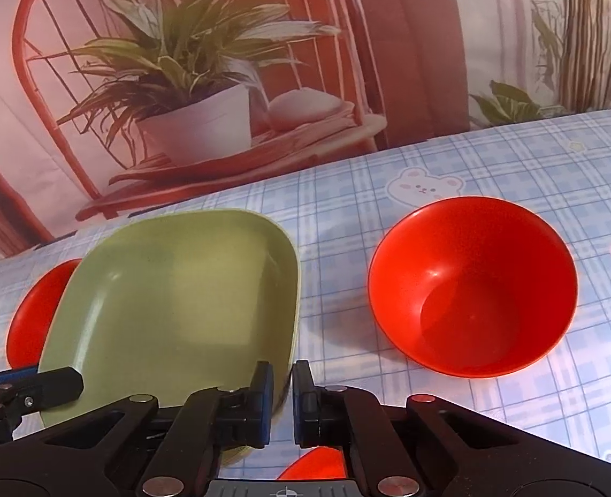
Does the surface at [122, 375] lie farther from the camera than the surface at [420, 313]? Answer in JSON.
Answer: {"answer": false}
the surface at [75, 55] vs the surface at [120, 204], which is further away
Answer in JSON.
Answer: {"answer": "surface at [120, 204]"}
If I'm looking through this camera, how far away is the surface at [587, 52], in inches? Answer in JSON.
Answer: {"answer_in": 14.9}
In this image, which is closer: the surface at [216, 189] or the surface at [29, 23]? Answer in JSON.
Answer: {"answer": "surface at [29, 23]"}
